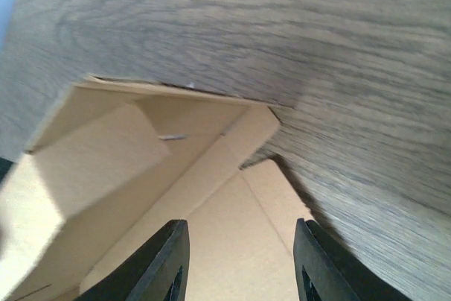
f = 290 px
To aim the arm at the box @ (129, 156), jog it 0.039 m left and 0.020 m up.
The approach depth from the fingertips to the box is about 0.017 m.
